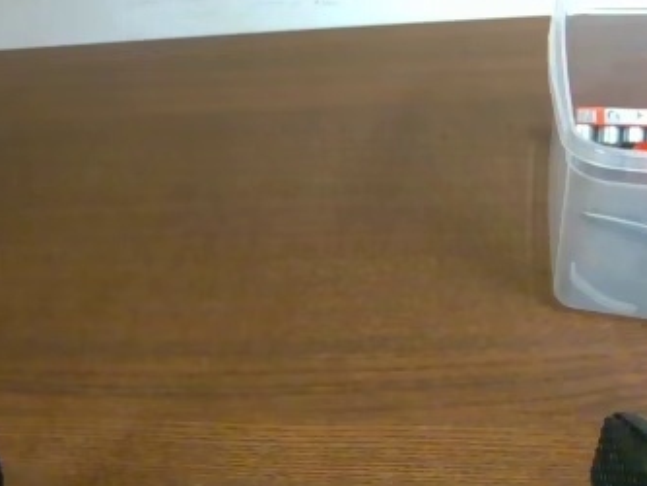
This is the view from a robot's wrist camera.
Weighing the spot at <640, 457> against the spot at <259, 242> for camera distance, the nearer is the spot at <640, 457>.
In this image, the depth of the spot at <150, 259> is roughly 14.4 inches.
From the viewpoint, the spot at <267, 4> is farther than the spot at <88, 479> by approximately 12.7 inches.
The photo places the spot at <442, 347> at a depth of 12.0 inches.
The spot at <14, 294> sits 14.0 inches from the camera.
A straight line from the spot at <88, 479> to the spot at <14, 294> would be 5.4 inches long.
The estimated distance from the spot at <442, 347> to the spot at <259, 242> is 5.0 inches.
